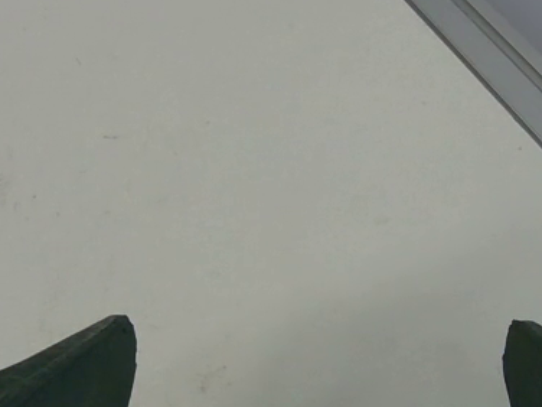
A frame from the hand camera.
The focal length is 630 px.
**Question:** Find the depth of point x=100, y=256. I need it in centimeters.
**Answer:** ~27.6 cm

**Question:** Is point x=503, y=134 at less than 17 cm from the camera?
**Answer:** No

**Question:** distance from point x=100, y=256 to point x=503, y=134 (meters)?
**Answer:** ~0.195 m

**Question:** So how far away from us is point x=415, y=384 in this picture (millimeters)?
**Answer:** ~227 mm

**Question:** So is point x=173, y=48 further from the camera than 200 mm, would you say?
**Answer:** Yes

